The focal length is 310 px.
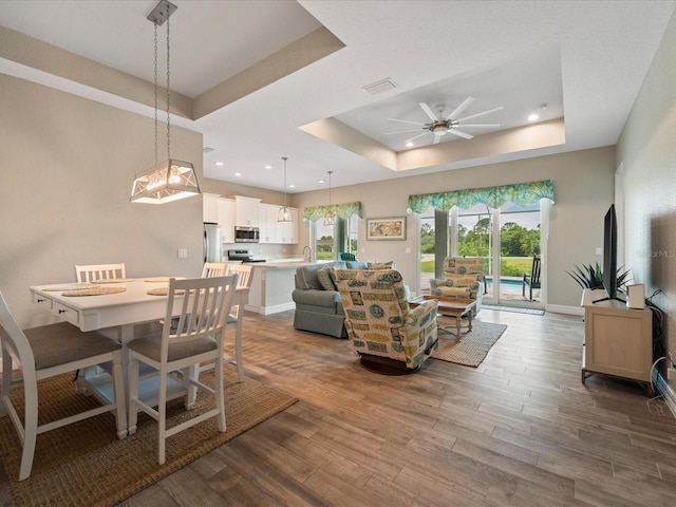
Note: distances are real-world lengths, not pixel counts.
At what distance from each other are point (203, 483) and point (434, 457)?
1272mm

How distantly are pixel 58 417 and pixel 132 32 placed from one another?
3.17 meters

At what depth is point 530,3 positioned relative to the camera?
207cm

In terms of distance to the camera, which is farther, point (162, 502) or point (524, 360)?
point (524, 360)

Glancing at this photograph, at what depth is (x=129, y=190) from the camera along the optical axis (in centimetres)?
366

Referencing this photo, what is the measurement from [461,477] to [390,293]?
4.54ft

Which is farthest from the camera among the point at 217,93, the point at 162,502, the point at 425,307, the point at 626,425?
the point at 217,93

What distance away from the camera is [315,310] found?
4.28 metres

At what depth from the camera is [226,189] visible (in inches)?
303

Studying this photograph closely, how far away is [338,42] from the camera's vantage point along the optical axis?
2.53m

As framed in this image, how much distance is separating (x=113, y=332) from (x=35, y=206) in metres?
1.77

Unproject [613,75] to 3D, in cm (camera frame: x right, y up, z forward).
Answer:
(261, 169, 293)

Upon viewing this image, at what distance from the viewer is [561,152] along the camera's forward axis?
5.32 m

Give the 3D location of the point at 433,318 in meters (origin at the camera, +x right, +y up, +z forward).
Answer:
(1.01, -0.68, 3.25)

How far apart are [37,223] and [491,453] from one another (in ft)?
14.1

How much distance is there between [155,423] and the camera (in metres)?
2.14

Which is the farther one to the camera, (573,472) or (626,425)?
(626,425)

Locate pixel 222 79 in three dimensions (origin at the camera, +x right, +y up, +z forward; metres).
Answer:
(-1.31, 1.97, 3.50)

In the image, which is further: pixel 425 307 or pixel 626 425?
pixel 425 307

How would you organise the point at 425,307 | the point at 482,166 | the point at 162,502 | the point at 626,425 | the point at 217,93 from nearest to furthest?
the point at 162,502 → the point at 626,425 → the point at 425,307 → the point at 217,93 → the point at 482,166

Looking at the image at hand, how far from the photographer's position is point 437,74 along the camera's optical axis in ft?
9.60

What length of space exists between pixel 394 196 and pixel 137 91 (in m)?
5.26

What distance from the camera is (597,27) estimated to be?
7.57 feet
